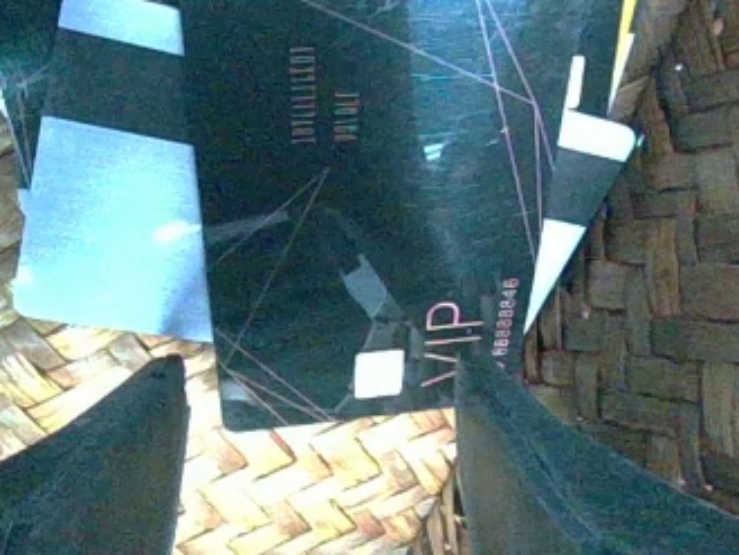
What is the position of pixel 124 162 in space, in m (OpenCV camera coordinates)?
(-0.036, -0.017, 0.130)

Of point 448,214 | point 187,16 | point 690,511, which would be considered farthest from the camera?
point 448,214

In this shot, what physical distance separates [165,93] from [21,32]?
0.81 inches

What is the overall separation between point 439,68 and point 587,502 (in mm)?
70

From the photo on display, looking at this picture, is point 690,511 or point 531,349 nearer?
point 690,511

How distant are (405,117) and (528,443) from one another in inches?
2.14

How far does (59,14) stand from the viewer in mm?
117

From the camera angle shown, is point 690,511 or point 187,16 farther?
point 187,16

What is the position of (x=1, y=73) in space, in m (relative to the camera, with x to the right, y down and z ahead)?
(-0.051, -0.028, 0.120)

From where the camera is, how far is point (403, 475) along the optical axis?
189mm

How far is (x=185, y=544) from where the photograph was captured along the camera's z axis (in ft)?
0.619

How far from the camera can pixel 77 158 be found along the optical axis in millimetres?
129

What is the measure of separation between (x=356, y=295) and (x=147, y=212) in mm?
37

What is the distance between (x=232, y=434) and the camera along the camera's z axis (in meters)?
0.173

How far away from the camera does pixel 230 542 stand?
0.191 m

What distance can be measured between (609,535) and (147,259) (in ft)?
0.294

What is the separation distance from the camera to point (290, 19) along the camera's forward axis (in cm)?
12.1

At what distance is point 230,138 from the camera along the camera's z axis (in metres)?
0.130

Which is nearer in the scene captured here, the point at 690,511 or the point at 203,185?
the point at 690,511

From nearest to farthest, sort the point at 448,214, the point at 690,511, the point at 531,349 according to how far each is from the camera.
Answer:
1. the point at 690,511
2. the point at 448,214
3. the point at 531,349

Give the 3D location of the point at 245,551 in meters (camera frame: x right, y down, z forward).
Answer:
(-0.027, 0.060, 0.194)

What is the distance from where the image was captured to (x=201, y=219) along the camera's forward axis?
0.137m

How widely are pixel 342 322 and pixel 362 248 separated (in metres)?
0.015
